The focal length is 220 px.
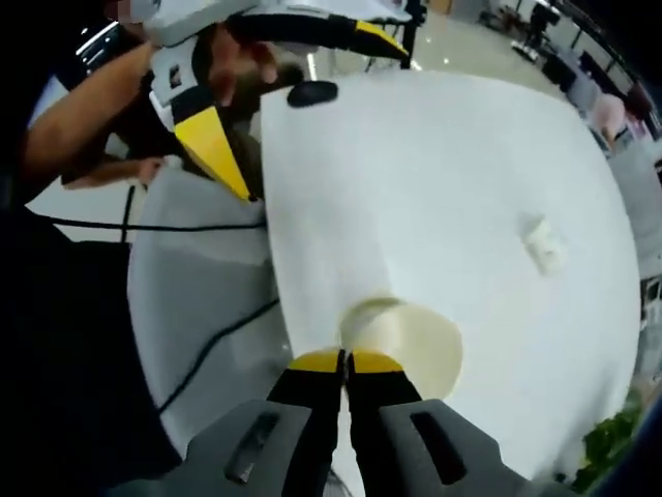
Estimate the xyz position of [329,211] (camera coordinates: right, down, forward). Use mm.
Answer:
(-17, -55, 296)

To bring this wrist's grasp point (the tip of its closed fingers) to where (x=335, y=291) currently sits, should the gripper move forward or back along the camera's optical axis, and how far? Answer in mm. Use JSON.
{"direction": "forward", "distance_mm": 145}

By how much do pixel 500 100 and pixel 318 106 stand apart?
1.470 feet

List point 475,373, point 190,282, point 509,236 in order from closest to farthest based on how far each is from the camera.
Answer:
point 190,282 → point 475,373 → point 509,236

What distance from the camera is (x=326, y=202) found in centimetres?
29.9

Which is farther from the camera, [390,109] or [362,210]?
[390,109]

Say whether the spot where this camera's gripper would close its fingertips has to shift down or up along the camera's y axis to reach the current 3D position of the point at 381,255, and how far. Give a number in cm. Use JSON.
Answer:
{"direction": "up", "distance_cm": 5.1}

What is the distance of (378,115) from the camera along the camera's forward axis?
13.01 inches

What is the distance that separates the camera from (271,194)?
0.308 m

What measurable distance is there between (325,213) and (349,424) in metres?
0.295

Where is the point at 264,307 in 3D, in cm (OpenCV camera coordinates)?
(-10.6, 7.5, 28.0)

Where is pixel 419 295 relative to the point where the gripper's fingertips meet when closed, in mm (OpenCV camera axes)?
(87, 0, 136)

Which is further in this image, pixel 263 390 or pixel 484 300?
pixel 484 300

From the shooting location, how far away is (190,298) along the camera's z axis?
192 millimetres

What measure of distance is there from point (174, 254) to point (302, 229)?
0.555 ft

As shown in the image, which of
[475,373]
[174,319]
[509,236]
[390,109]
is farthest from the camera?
[390,109]

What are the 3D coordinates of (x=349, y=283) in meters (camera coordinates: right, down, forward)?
(0.009, 0.039, 0.274)

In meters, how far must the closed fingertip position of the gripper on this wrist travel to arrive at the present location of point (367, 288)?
0.145

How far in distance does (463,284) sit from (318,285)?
19.5 cm

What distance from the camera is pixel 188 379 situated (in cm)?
15.7

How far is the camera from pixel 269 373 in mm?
253

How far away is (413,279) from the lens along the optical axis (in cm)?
26.9

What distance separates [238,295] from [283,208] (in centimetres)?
13.6

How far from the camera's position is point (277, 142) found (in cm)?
33.1

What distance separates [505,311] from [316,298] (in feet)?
0.899

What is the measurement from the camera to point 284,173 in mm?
315
